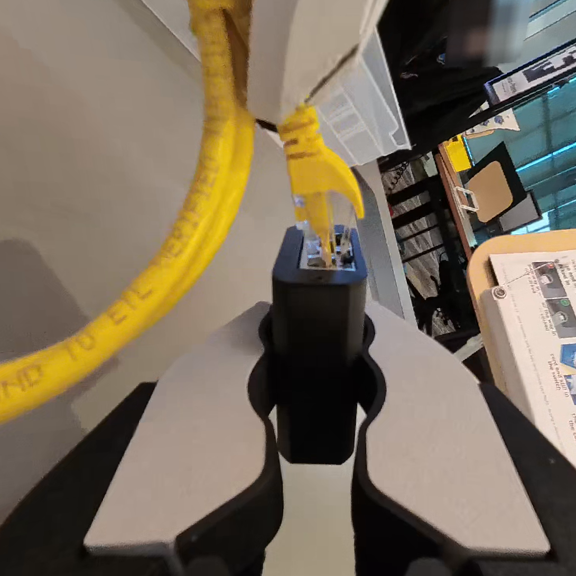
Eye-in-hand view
viewer distance to the spot at pixel x=338, y=400: 10 cm
viewer distance to the black switch at x=315, y=361: 10 cm
viewer distance to the spot at pixel x=343, y=304: 9 cm
viewer distance to the spot at pixel x=50, y=152: 20 cm
viewer distance to the spot at pixel x=416, y=547: 6 cm
viewer distance to the spot at pixel x=268, y=448: 7 cm
the spot at pixel x=414, y=277 depth: 417 cm
the black switch at x=315, y=361 to the spot at pixel x=268, y=448 straight line: 3 cm
